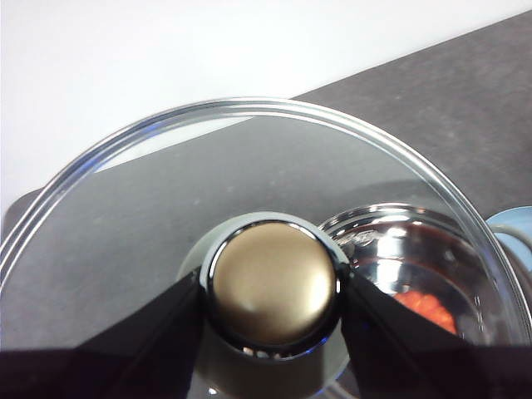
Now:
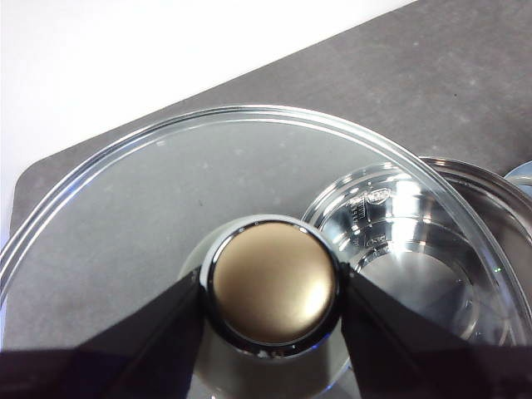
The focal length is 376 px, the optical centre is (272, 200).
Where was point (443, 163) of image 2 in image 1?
[422, 211]
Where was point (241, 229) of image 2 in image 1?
moved
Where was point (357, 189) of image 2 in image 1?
[344, 231]
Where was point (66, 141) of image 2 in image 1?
hidden
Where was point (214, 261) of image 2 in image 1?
moved
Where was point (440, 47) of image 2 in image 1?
[420, 102]
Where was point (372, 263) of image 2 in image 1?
hidden
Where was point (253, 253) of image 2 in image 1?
moved
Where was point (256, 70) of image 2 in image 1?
hidden
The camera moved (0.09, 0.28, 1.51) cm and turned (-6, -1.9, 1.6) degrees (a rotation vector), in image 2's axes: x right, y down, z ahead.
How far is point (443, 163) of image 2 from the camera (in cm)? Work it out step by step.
Same point in image 1: (422, 211)
Lens distortion: small
With the camera's turn undone = (422, 211) rotated by (6, 1.9, -1.6) degrees = (437, 167)
Shift in x = 437 - 443 = -6 px, too small to triangulate
Depth: about 39.4 cm
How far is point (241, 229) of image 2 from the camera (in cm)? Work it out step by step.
Same point in image 1: it moved, so can't triangulate
Depth: about 11.5 cm
